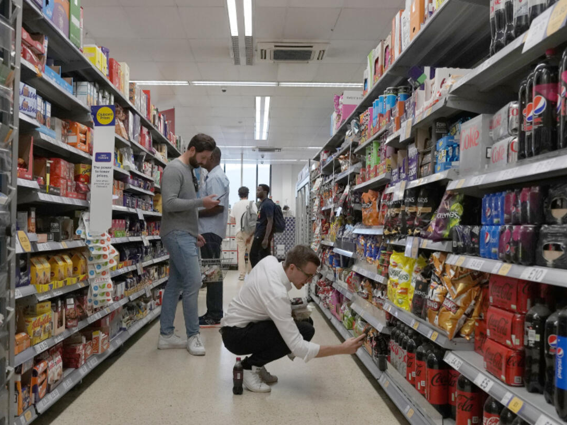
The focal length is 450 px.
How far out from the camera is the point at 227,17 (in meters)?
6.13

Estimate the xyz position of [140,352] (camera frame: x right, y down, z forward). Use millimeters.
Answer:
(-1225, 1205, 3949)

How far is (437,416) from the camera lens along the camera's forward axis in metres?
2.07

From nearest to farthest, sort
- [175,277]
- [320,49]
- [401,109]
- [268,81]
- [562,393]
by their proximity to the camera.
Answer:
[562,393] → [401,109] → [175,277] → [320,49] → [268,81]

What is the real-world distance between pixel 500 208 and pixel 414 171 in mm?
946

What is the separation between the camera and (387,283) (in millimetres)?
2984

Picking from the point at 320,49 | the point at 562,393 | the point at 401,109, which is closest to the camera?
the point at 562,393

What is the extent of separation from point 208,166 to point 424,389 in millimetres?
2621

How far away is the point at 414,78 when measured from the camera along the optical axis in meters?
2.82

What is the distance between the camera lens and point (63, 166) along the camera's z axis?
114 inches

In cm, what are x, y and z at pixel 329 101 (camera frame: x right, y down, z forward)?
(100, -242, 984)

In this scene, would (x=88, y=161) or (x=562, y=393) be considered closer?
(x=562, y=393)

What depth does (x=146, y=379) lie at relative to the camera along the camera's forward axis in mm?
3216

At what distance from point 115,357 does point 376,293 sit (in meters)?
2.19

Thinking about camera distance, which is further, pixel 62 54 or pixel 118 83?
pixel 118 83

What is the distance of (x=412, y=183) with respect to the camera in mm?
2537

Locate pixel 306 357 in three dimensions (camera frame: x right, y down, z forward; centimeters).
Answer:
(13, 82, 255)

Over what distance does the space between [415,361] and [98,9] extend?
5864 mm

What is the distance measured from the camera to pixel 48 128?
2720 mm

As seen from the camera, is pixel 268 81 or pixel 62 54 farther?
pixel 268 81

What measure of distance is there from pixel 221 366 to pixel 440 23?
2793 mm

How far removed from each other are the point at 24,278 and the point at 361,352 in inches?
94.0

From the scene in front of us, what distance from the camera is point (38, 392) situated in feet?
7.96
